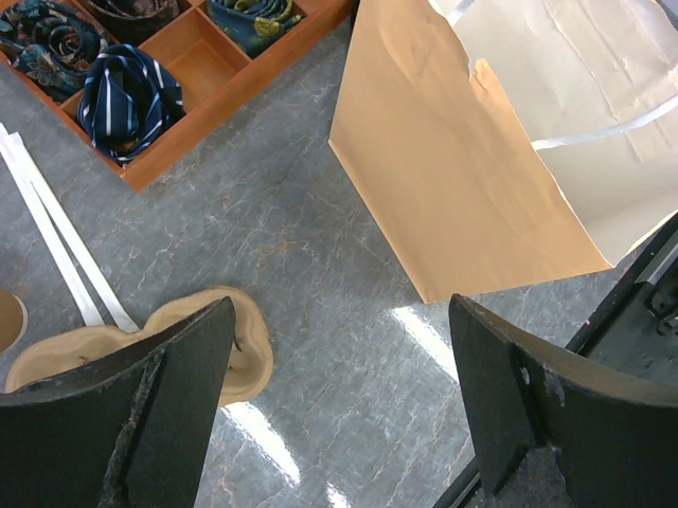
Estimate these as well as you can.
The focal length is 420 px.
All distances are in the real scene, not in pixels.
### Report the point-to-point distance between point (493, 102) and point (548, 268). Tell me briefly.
Somewhere around 0.095 m.

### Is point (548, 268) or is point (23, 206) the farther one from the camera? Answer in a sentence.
It would be point (23, 206).

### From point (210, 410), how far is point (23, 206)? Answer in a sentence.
The distance is about 0.411 m.

